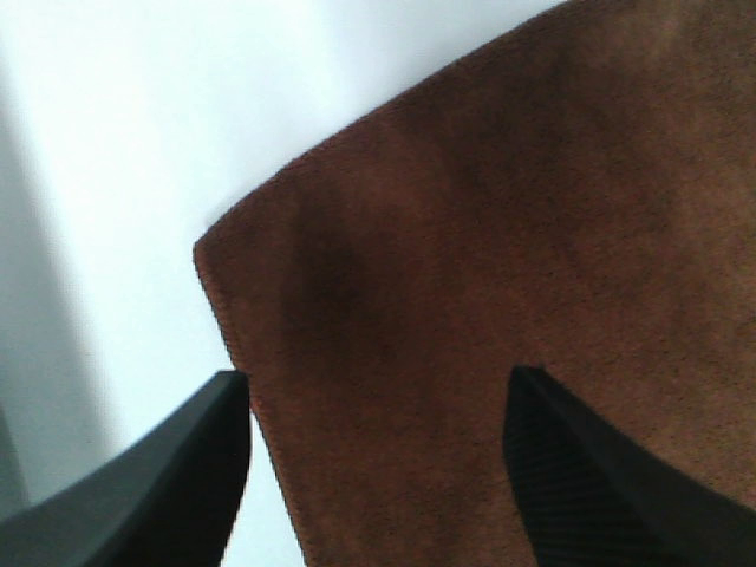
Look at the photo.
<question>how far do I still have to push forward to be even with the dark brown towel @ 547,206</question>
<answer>88 mm.</answer>
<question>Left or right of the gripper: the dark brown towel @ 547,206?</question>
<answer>Right.</answer>
